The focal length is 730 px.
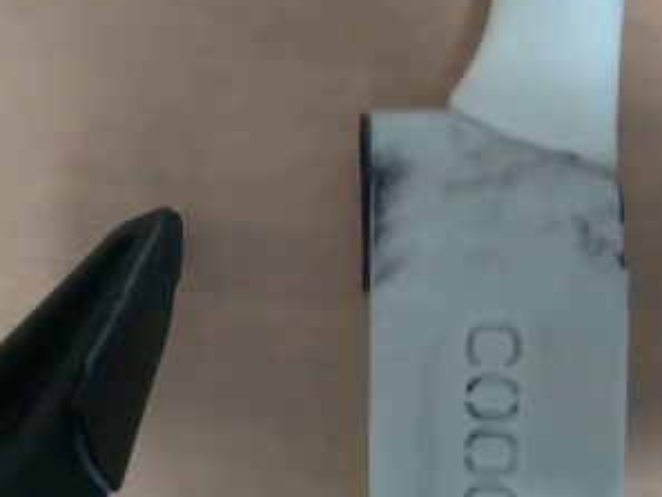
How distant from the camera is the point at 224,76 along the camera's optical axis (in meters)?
0.14

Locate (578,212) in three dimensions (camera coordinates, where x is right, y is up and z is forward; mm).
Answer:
(39, 6, 112)

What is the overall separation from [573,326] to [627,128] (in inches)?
1.86

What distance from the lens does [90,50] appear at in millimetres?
144

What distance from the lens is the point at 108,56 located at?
0.471 feet

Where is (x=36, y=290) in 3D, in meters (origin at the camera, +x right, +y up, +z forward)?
(-0.055, -0.008, 0.145)

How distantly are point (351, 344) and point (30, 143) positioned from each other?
7.2 cm

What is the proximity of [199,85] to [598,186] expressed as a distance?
0.08 meters

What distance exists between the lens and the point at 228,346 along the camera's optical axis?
142 millimetres

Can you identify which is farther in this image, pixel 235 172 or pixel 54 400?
pixel 235 172

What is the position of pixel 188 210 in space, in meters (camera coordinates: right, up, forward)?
(-0.027, 0.007, 0.143)

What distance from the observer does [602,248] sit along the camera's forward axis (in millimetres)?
111

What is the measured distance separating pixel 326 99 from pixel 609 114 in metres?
0.05

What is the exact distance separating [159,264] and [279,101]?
0.04 m

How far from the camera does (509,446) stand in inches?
4.37

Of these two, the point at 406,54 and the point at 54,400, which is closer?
the point at 54,400

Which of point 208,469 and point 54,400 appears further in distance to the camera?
point 208,469

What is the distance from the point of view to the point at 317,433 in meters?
0.14

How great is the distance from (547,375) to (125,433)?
6.2cm

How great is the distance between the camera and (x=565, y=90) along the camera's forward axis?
120mm

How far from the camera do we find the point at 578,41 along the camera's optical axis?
120mm
